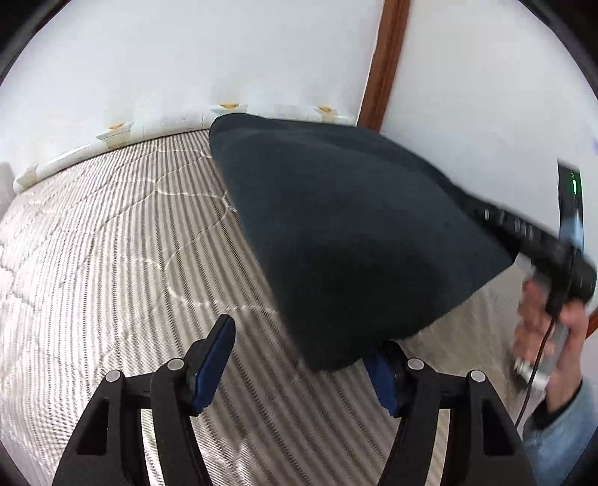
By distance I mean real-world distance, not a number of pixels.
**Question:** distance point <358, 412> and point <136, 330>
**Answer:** 14.8 cm.

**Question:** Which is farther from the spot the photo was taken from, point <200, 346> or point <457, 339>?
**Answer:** Point <457, 339>.

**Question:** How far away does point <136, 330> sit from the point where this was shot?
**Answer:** 11.8 cm.

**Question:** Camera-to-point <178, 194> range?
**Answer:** 21.9 cm.

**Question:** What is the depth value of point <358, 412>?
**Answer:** 11.2 cm.

